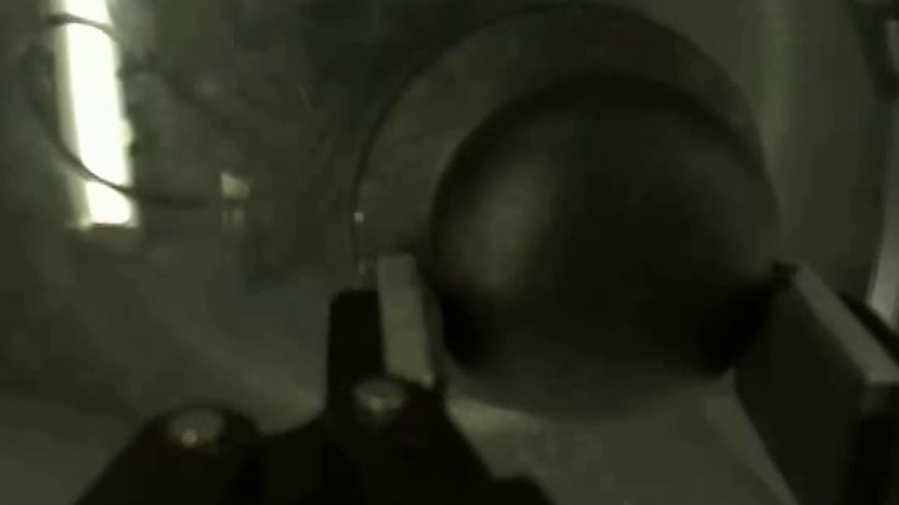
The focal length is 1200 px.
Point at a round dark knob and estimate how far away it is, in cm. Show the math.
Location: (602, 208)
Opposite edges: (432, 290), (772, 201)
Apparent size = √((772 − 432)² + (290 − 201)²) = 351 px
Actual size ≈ 4.7 cm
Distance from the camera = focal length × actual size / apparent size = 1200 × 4.7 / 351 = 16.1 cm
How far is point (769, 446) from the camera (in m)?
0.160
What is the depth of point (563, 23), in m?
0.176
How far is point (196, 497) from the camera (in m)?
0.108
